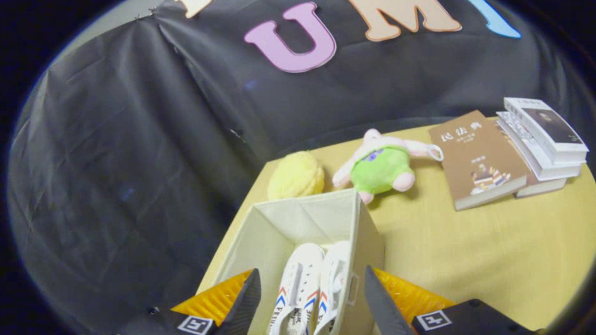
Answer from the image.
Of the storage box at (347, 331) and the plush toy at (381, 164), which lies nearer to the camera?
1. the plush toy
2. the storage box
2
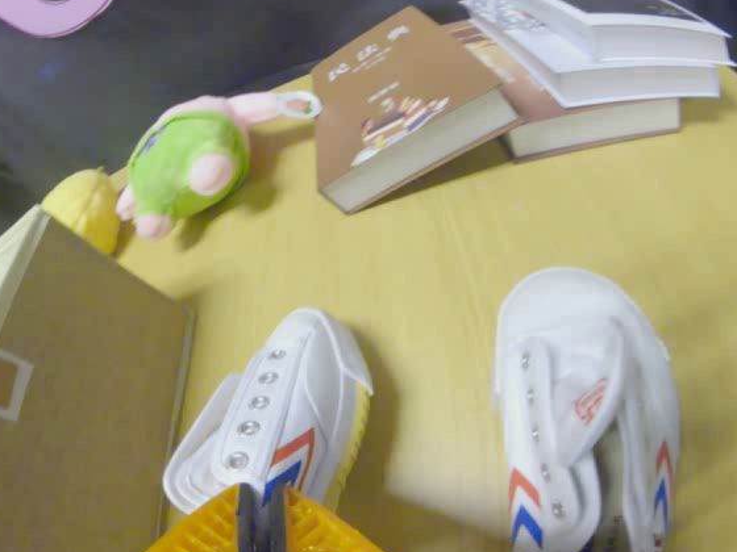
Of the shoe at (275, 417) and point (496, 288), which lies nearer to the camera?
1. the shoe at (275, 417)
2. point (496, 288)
1
